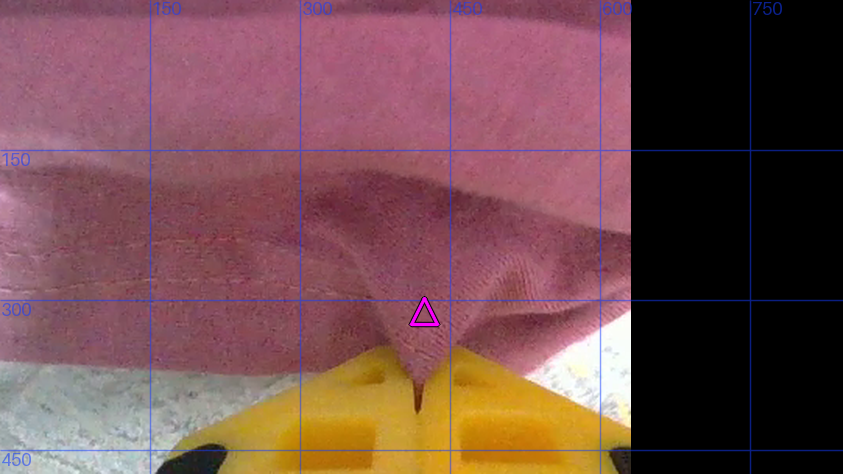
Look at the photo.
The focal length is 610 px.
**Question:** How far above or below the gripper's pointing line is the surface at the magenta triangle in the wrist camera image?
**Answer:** up by 1.4 cm

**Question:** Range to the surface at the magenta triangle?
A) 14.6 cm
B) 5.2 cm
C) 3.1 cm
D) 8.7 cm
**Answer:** D

